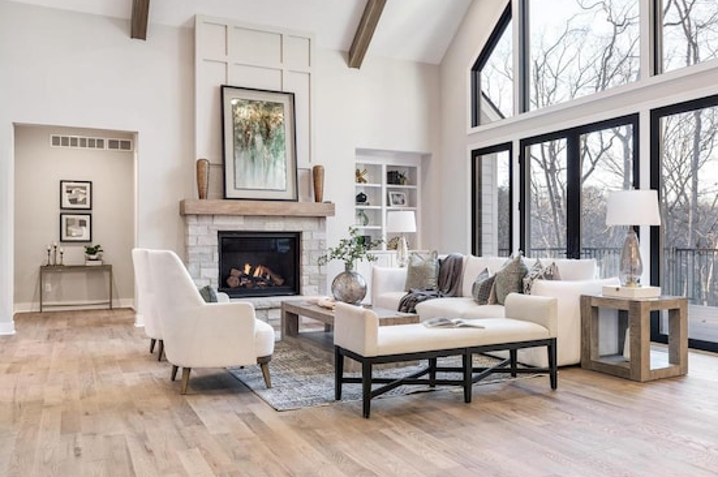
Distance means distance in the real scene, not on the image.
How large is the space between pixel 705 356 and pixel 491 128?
361 centimetres

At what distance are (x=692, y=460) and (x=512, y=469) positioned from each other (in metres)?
0.79

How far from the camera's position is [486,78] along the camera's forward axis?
774cm

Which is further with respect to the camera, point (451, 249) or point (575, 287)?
point (451, 249)

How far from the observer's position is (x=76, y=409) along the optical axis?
3.33 m

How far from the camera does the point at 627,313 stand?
4.69 metres

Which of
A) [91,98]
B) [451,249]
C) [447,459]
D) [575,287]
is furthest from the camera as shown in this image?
[451,249]

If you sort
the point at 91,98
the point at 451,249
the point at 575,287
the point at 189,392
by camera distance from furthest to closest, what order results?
the point at 451,249 → the point at 91,98 → the point at 575,287 → the point at 189,392

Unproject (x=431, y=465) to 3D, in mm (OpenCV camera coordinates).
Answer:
(304, 949, 2515)

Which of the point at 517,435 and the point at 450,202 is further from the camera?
the point at 450,202

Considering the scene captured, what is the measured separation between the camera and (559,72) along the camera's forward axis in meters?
6.69

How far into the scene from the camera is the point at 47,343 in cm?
552

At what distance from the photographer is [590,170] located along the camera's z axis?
624 centimetres

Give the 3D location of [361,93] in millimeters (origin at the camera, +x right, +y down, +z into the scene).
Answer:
(32, -1893, 7840)

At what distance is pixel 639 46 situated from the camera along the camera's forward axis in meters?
5.72

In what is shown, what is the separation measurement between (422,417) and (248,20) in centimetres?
538

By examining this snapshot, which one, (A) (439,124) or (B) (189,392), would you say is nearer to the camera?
(B) (189,392)

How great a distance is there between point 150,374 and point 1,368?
1.20 metres

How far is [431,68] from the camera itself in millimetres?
8388

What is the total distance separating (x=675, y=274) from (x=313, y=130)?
4.20m

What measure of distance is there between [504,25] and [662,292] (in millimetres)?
3794

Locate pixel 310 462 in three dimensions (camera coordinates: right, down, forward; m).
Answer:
(-0.21, 0.95, 2.56)

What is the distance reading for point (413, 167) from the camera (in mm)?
8589
